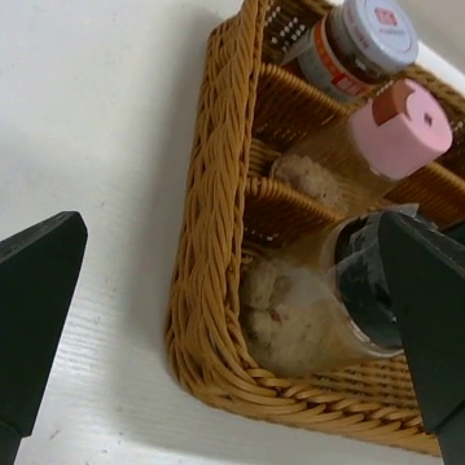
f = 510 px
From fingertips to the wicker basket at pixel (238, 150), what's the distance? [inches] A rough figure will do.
4 inches.
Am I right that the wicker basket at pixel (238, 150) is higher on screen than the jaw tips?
Yes.
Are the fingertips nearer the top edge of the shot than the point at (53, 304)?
Yes.
